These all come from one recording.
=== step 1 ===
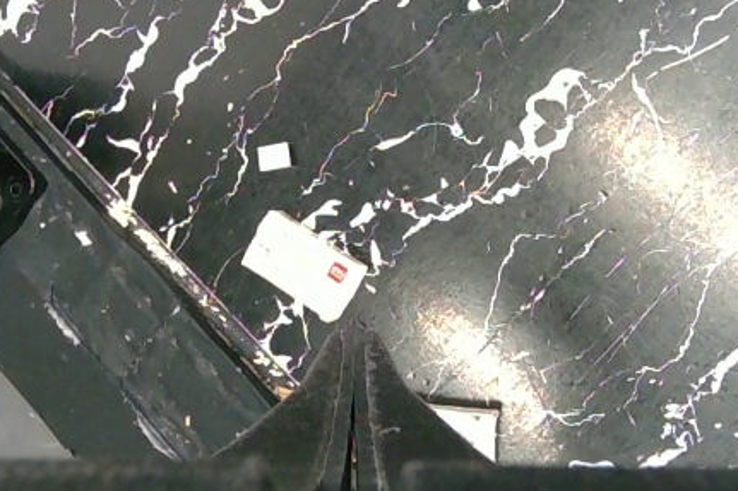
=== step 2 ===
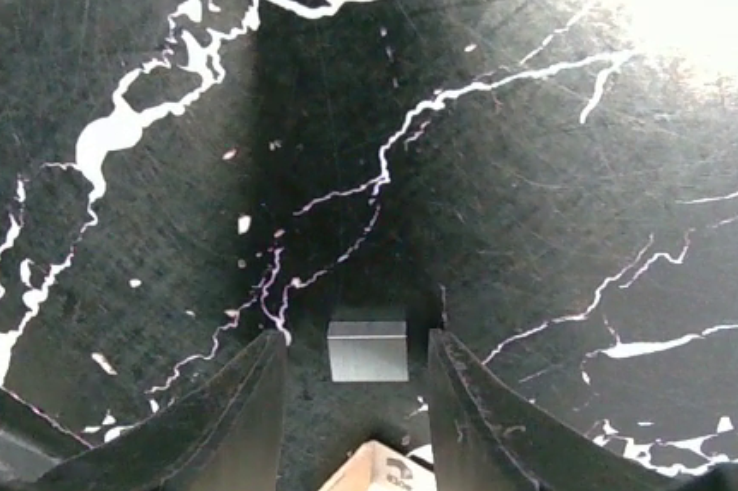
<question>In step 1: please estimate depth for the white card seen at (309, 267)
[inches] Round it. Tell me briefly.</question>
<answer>The depth is 13 in.</answer>
